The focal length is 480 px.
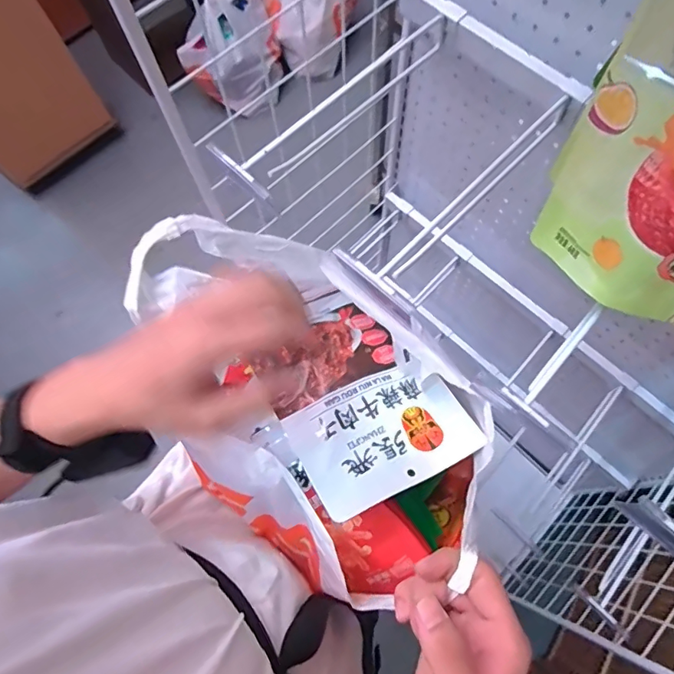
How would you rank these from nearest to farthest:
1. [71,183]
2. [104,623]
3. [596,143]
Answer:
[104,623] → [596,143] → [71,183]

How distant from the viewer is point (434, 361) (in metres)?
0.458

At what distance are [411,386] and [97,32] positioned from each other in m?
2.309

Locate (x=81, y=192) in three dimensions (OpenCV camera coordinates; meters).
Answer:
(-0.940, -0.531, 1.830)

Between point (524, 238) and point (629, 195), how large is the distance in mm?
406

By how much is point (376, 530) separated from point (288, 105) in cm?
44.5

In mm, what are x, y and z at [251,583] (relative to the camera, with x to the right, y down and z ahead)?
(-72, 209, 409)

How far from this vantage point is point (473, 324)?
0.974 meters

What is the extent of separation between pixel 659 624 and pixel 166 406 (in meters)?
0.680

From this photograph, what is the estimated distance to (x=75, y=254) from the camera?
1.910m

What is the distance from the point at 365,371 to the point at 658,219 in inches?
11.71

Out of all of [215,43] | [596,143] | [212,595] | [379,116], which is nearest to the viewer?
[596,143]

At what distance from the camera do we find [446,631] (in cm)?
24.3

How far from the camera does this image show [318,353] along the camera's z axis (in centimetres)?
51.1

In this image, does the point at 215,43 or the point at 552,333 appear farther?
the point at 552,333

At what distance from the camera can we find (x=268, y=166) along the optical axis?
579 millimetres

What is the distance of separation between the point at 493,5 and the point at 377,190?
357 millimetres

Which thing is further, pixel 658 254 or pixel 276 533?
pixel 276 533

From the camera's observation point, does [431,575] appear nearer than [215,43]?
Yes

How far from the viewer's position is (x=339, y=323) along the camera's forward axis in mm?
538

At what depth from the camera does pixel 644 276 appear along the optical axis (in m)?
0.301

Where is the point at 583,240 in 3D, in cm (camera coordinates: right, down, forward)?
(16.7, -6.5, 32.4)

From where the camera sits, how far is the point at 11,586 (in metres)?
0.242
